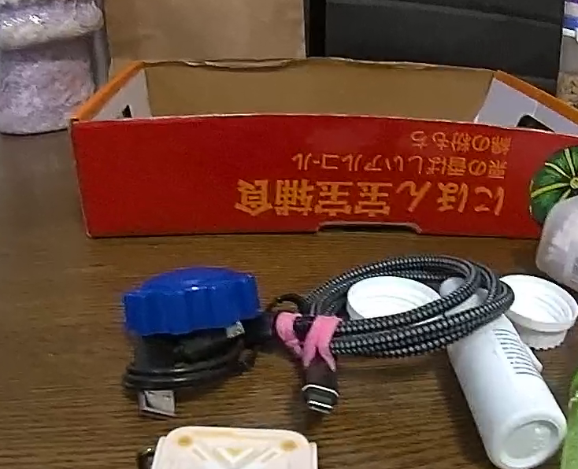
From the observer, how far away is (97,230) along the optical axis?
0.328 metres

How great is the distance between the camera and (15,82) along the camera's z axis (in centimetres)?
53.8

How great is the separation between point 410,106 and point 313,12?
0.481 ft

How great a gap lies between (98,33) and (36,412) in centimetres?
50.5

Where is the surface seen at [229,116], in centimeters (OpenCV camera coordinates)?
(-3.0, -6.2, 30.1)

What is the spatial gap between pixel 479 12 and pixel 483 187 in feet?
1.027

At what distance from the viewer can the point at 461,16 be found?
55.4 cm

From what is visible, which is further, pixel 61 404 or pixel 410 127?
pixel 410 127

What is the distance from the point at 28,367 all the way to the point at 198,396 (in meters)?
0.076

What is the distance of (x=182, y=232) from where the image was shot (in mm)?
333

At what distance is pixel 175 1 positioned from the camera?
0.569 m

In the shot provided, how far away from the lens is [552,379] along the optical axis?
0.223 meters

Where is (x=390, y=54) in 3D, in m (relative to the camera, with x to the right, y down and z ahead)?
(0.101, -0.182, 0.566)

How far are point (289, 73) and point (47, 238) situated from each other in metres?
0.276

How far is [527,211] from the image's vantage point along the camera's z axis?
338 mm

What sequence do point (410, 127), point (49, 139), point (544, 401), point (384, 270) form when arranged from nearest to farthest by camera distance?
point (544, 401)
point (384, 270)
point (410, 127)
point (49, 139)

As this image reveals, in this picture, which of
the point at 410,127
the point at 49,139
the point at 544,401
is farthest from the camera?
the point at 49,139

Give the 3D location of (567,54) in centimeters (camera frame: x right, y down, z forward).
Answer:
(30.8, -21.2, 58.5)

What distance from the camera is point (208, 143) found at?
0.307 metres

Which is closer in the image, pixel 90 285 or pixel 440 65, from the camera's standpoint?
pixel 90 285

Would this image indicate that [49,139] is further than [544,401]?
Yes

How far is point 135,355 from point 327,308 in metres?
0.083

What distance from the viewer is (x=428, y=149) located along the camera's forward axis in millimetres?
317
